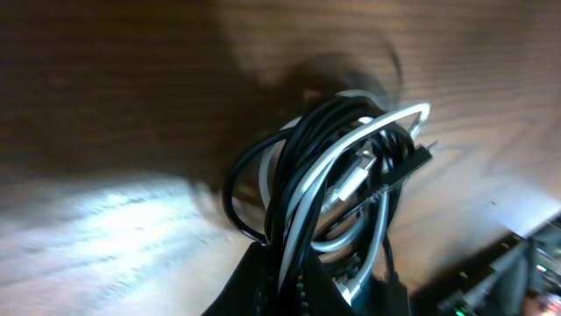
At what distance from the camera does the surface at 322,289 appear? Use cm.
6.4 centimeters

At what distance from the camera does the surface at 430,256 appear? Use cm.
28.0 centimeters

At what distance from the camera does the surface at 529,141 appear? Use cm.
26.3 centimeters

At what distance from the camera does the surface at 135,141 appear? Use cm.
8.2 centimeters

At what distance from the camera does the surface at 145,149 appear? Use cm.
8.5 centimeters

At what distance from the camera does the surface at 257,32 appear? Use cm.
8.4 centimeters

